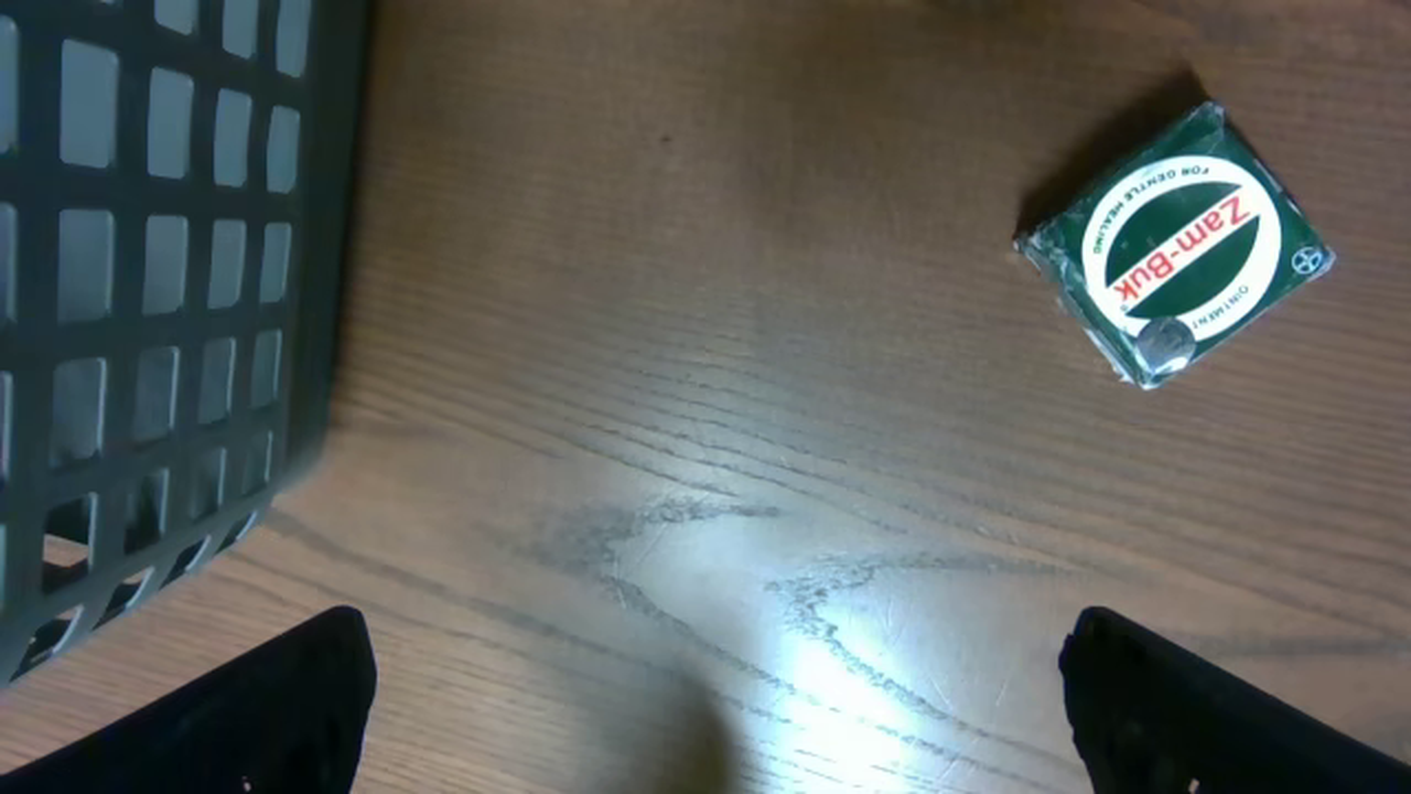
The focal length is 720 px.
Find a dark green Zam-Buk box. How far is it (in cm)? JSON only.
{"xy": [1182, 245], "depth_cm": 21.7}
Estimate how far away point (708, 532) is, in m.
0.284
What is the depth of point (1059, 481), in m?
0.258
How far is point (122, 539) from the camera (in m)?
0.195
